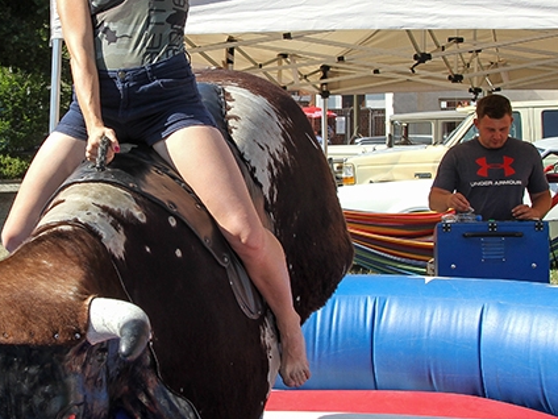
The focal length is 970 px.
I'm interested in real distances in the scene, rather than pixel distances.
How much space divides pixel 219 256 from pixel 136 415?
0.65m

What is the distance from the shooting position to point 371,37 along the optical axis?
950 centimetres

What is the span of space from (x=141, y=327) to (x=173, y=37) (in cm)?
134

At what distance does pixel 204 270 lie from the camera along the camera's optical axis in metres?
3.02

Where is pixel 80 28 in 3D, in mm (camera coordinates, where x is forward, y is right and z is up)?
(3198, -661, 606)

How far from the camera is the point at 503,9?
6509 mm

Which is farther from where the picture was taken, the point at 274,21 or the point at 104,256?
the point at 274,21

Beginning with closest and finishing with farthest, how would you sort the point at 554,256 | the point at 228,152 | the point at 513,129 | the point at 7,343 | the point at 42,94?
the point at 7,343
the point at 228,152
the point at 554,256
the point at 513,129
the point at 42,94

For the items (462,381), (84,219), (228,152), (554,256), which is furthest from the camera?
(554,256)

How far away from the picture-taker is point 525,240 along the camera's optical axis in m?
7.13

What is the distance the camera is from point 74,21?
3.21 m

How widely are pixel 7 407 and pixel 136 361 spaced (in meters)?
0.41

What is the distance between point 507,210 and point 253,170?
13.2 ft

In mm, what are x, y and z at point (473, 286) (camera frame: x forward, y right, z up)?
(6286, 1203, -478)

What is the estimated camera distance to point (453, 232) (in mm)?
7156

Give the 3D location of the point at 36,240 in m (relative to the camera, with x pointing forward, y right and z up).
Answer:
(2.64, -0.67, -0.09)

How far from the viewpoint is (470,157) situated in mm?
7364

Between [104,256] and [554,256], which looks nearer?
[104,256]

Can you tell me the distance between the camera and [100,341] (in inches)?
94.2

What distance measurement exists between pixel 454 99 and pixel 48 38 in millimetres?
27146

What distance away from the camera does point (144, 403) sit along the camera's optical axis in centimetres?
265

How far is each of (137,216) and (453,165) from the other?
4.86m

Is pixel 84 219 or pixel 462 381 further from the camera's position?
pixel 462 381
